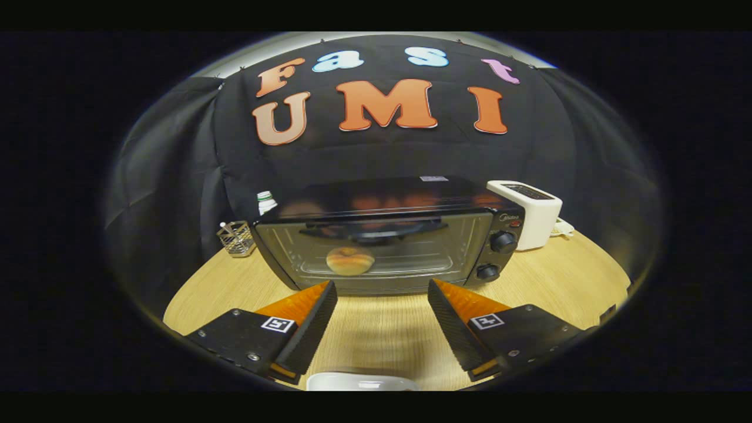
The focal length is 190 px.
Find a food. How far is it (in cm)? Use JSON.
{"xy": [349, 260], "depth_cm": 25.7}
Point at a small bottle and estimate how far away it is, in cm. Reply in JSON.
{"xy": [265, 203], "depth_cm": 41.6}
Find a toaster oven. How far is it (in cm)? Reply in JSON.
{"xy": [388, 235], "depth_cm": 23.1}
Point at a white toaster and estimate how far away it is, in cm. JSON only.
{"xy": [531, 212], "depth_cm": 34.8}
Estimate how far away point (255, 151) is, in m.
0.648
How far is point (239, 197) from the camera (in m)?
0.769
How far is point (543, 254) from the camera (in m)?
0.358
